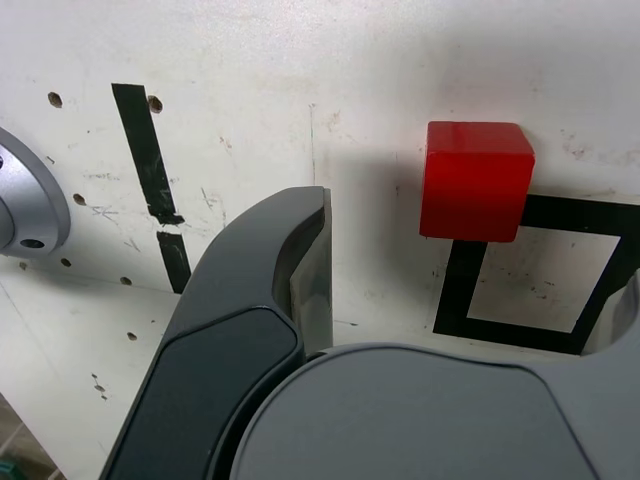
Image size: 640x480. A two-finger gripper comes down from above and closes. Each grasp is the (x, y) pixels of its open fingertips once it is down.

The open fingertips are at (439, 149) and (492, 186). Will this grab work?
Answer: No

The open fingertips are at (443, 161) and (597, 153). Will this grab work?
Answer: No

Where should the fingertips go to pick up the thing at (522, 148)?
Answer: [[398, 164], [538, 172]]

